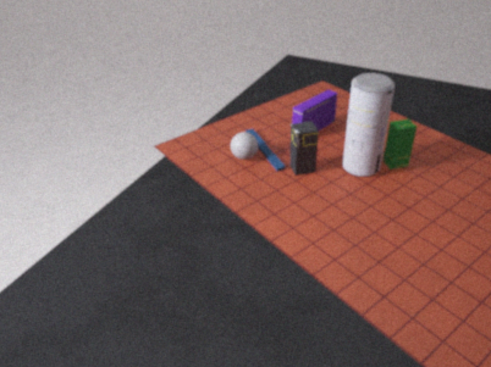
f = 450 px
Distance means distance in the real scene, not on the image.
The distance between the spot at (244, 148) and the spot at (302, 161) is 8.5 cm.
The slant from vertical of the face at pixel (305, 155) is 0°.
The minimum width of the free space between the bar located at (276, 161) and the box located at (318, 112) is 5.0 cm.
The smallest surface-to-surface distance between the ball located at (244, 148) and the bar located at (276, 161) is 1.1 cm.
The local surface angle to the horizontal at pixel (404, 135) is 90°.
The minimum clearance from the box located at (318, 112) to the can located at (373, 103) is 8.4 cm.
